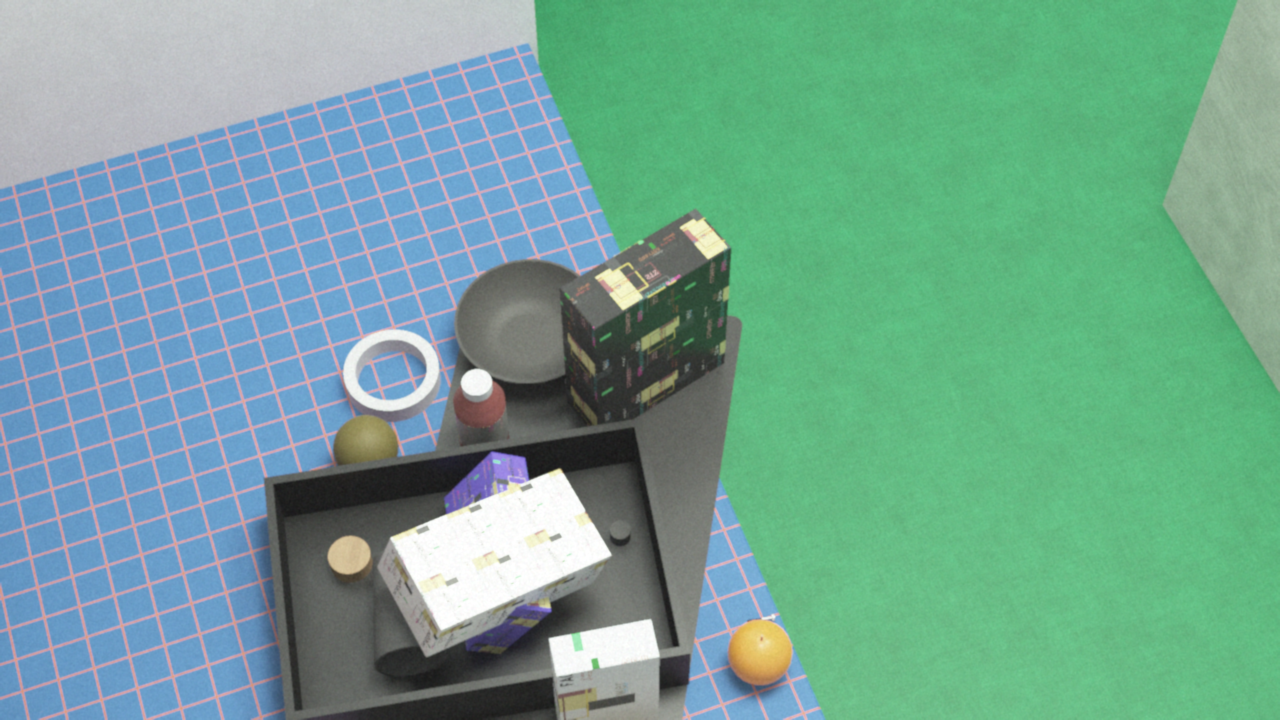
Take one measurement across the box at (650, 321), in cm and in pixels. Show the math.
Actual size ≈ 19.4 cm
Edge pixels: (565, 372), (729, 275)
Size in pixels = sqrt((729 - 565)^2 + (372 - 275)^2) = 191 px
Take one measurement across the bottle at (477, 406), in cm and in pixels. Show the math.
Actual size ≈ 5.1 cm
Edge pixels: (454, 410), (504, 402)
Size in pixels = sqrt((504 - 454)^2 + (410 - 402)^2) = 51 px
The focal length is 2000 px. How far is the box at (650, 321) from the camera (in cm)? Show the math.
Distance = focal length * actual size / size in pixels = 2000 * 19.4 / 191 = 203.1 cm
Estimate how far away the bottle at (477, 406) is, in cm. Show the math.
Distance = focal length * actual size / size in pixels = 2000 * 5.1 / 51 = 200.0 cm
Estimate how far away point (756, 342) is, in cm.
322.7
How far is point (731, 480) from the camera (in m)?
3.093
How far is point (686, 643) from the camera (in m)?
1.885
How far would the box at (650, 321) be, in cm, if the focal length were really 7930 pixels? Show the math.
Distance = focal length * actual size / size in pixels = 7930 * 19.4 / 191 = 805.5 cm
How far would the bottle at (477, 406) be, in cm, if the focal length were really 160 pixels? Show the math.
Distance = focal length * actual size / size in pixels = 160 * 5.1 / 51 = 16.0 cm
